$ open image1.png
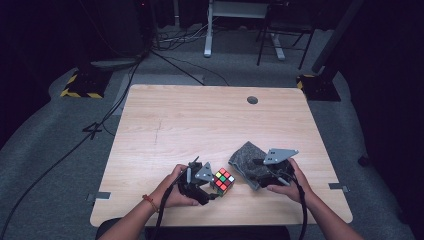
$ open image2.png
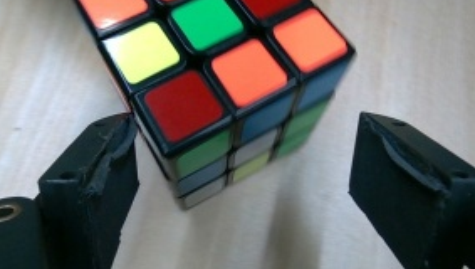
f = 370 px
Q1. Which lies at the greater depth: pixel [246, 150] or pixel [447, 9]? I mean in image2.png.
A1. I think pixel [447, 9].

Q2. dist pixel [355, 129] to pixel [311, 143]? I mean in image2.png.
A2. I get 1.9 cm.

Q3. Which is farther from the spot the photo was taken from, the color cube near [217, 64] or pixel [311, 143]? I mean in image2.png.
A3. Looks like pixel [311, 143].

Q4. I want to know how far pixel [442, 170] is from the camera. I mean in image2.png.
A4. Close to 7.1 cm.

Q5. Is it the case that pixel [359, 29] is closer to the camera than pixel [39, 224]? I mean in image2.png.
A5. no

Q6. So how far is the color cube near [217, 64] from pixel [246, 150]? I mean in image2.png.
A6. Straight line: 2.9 cm.

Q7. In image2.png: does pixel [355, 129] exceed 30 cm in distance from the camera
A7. no

